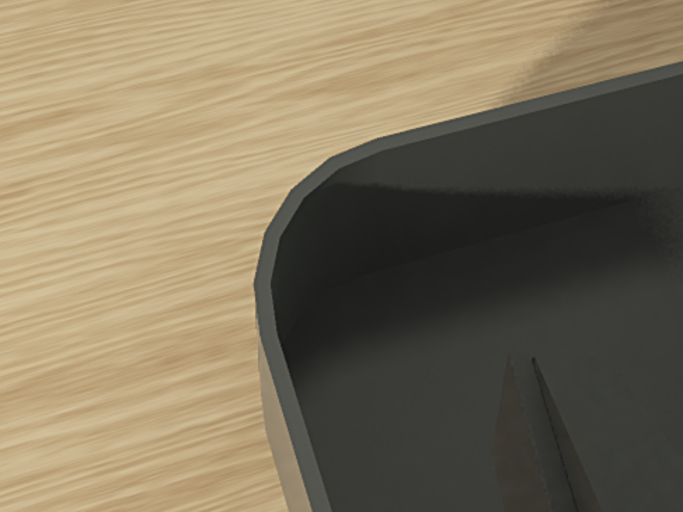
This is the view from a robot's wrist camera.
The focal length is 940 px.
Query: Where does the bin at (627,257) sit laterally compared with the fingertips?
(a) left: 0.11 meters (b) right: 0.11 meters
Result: b
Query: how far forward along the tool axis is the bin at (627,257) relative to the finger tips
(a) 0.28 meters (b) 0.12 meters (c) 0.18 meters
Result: c
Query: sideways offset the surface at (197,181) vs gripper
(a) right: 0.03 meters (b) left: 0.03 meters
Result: b
